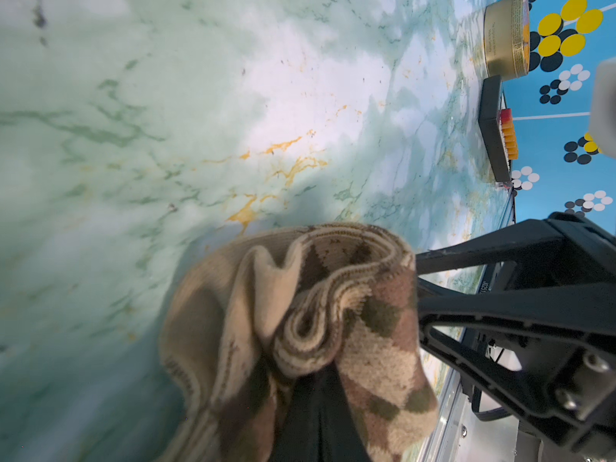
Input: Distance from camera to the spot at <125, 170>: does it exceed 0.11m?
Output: no
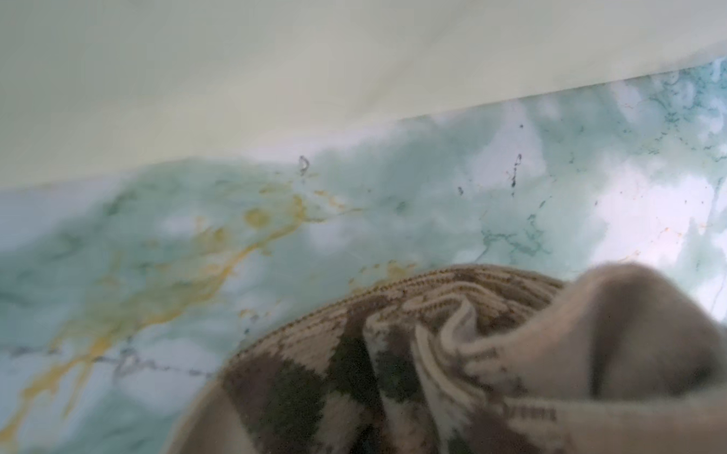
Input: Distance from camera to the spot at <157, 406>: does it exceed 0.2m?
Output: no
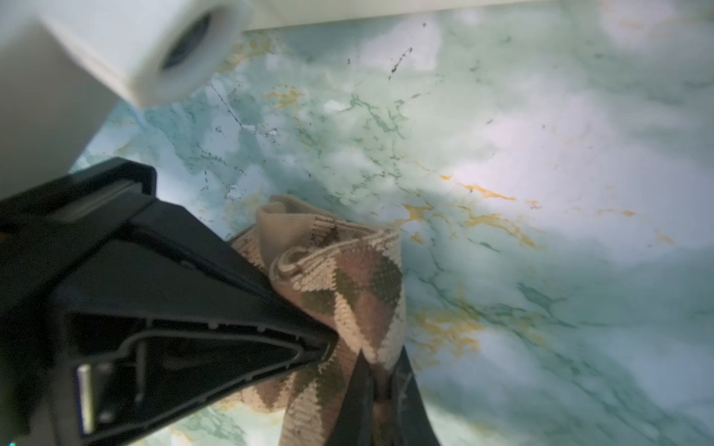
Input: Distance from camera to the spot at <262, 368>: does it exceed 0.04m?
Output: yes
